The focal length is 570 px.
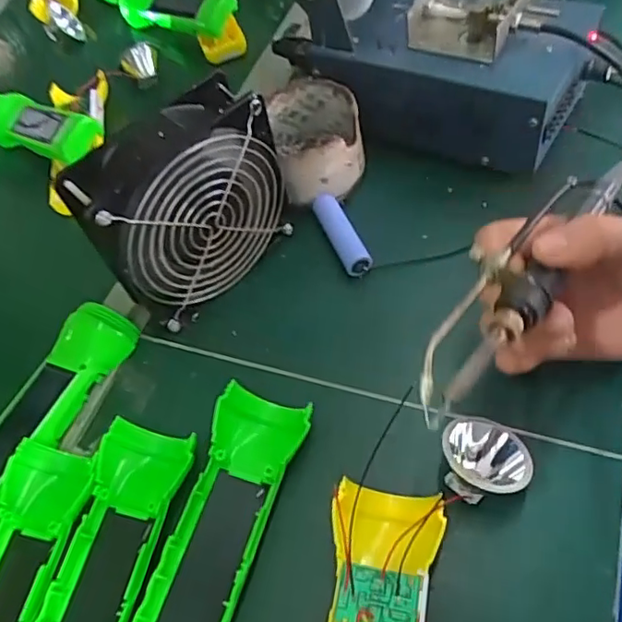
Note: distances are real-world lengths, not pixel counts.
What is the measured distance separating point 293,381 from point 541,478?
14.6cm

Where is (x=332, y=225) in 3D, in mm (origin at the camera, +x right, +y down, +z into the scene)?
(15, -60, 402)

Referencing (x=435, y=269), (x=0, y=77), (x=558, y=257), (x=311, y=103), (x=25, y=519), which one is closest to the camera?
(x=558, y=257)

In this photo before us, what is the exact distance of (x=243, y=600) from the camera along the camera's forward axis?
27.8 cm

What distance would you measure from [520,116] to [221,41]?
32.6cm

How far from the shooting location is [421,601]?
0.251m

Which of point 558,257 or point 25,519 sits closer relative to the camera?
point 558,257

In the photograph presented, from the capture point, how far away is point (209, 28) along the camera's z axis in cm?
55.9

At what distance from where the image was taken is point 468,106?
381 millimetres

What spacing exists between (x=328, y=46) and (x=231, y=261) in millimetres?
177

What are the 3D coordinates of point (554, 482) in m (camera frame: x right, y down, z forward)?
(0.124, 0.087, 0.292)

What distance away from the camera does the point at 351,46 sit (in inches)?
16.02

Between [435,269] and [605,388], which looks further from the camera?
[435,269]

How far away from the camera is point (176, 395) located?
357 millimetres

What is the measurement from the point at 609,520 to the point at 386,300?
174 mm

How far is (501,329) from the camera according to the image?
0.776ft

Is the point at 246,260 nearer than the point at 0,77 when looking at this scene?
Yes

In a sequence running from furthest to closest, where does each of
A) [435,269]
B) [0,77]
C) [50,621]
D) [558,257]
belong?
1. [0,77]
2. [435,269]
3. [50,621]
4. [558,257]

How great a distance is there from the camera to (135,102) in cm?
54.9

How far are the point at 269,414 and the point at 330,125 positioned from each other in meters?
0.240

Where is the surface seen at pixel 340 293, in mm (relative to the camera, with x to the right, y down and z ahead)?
(20, -11, 378)

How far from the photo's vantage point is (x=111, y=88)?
541 mm

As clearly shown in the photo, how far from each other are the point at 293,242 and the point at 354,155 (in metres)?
0.074
